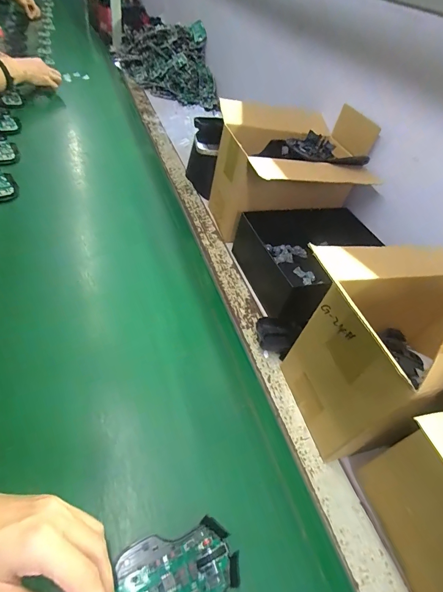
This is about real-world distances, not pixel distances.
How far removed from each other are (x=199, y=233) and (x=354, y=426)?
43.9cm

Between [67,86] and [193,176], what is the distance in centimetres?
60.3

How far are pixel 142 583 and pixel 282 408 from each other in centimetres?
22.0

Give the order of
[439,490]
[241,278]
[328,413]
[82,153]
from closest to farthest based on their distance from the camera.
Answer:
[439,490], [328,413], [241,278], [82,153]

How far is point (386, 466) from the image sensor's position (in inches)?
12.63

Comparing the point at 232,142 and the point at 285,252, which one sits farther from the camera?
the point at 285,252

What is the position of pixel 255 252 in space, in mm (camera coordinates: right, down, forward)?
(63, -82, 609)

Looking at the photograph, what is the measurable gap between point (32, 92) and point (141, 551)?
1.271 metres

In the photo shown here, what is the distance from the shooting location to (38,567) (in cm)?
20.6

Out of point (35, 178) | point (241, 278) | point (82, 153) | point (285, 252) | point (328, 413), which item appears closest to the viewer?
point (328, 413)

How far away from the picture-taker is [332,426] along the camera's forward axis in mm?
349

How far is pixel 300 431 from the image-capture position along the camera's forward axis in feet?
1.286

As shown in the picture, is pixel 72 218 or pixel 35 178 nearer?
pixel 72 218

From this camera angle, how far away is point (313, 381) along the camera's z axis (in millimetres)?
380

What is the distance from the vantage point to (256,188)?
1.783ft

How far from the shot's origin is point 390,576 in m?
0.311

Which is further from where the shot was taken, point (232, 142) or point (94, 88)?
point (94, 88)

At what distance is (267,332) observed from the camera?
1.562ft

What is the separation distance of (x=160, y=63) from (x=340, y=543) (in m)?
1.487

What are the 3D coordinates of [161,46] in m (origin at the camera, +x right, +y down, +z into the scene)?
(-0.245, -1.014, 1.316)

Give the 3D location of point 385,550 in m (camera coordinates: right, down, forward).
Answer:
(0.166, 0.257, 0.327)

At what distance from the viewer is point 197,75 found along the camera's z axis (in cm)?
122.8

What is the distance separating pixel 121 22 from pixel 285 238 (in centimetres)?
161.0
